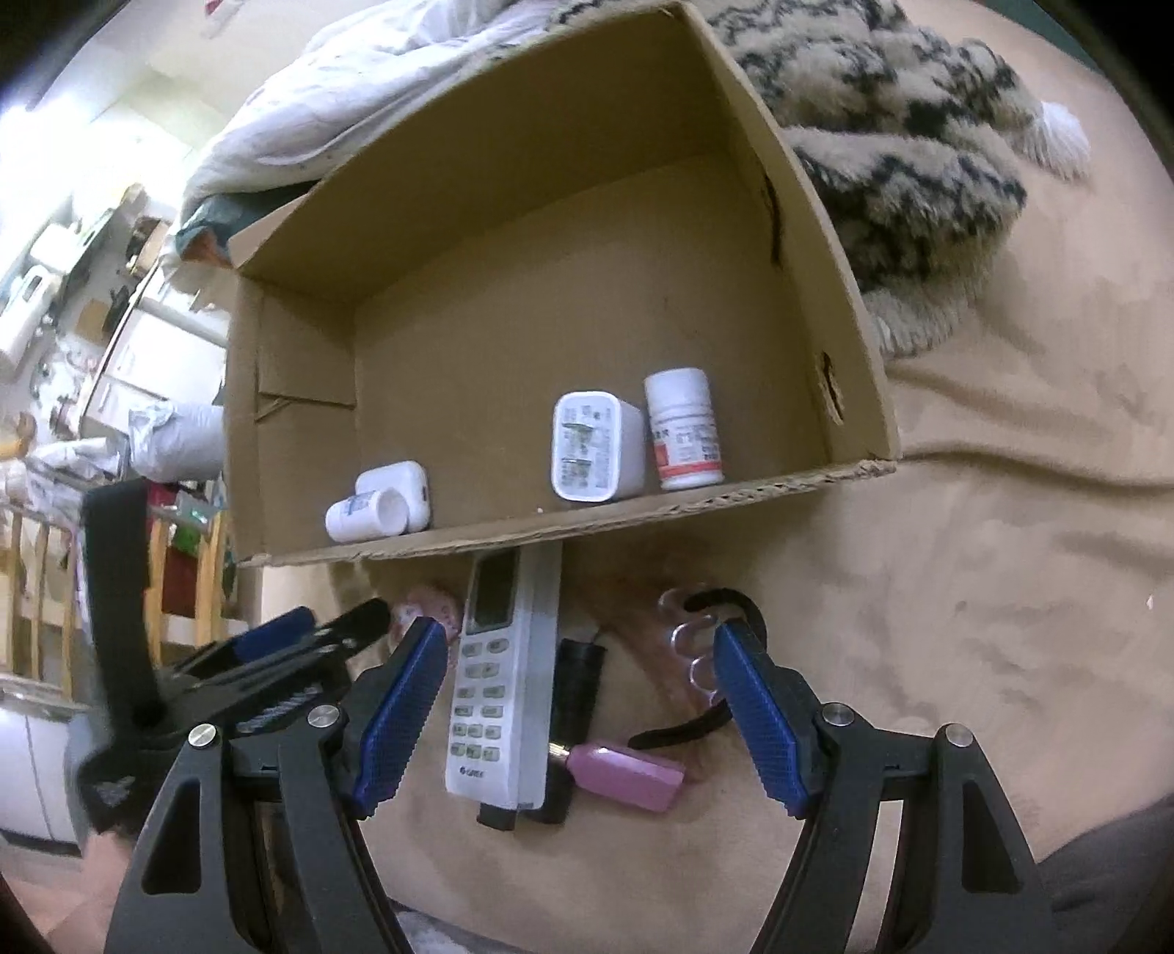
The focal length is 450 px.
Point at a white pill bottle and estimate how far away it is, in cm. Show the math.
Position in the image: (687, 429)
Opposite edges: (651, 434), (716, 423)
Apparent span = sqrt((716 - 651)^2 + (434 - 423)^2) = 66 px
Physical span: about 2.7 cm
Depth = focal length * physical span / apparent span = 450 * 2.7 / 66 = 18.4 cm
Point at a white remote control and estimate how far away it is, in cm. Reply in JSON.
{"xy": [498, 682], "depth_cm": 16.9}
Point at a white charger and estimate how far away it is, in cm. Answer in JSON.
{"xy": [594, 448], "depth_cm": 16.9}
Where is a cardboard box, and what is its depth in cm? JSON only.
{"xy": [822, 243], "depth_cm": 8.5}
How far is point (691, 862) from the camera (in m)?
0.14
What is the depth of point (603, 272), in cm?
20.6
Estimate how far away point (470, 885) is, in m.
0.18
